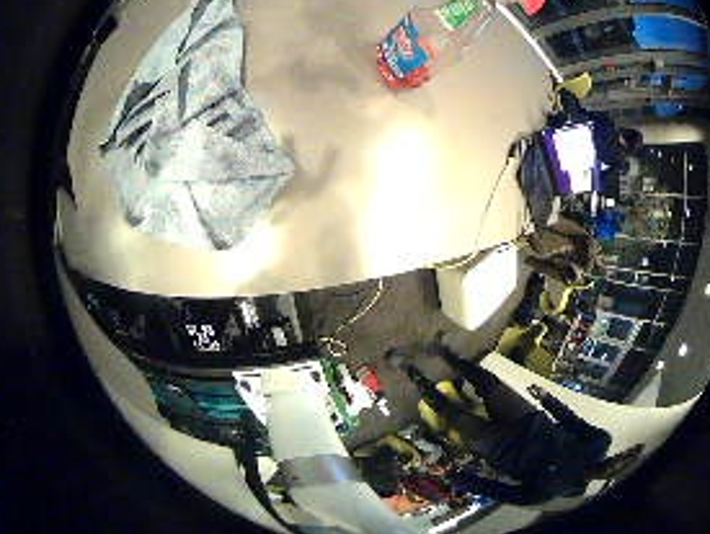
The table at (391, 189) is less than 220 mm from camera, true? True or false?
False.

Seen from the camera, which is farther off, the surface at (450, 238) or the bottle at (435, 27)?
surface at (450, 238)

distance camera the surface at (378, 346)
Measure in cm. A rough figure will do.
139

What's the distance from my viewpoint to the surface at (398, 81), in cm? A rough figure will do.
21

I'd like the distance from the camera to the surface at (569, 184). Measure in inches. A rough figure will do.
18

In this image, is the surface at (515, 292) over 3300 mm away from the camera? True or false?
False.

